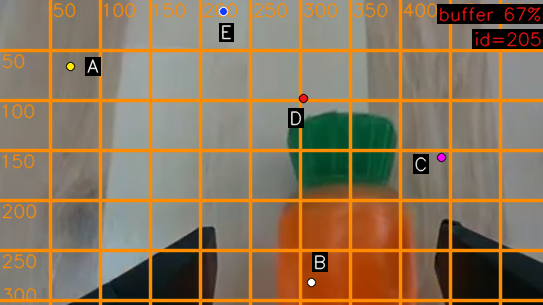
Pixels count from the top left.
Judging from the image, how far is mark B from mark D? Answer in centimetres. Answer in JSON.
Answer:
{"answer_cm": 7.1}
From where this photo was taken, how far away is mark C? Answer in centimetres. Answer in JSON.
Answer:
{"answer_cm": 15.6}
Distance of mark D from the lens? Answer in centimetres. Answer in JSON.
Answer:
{"answer_cm": 15.9}
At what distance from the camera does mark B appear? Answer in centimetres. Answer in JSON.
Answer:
{"answer_cm": 11.0}
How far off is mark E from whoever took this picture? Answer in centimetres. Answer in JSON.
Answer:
{"answer_cm": 16.8}
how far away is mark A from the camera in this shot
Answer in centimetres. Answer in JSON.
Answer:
{"answer_cm": 15.8}
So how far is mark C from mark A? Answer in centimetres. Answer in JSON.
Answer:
{"answer_cm": 13.4}
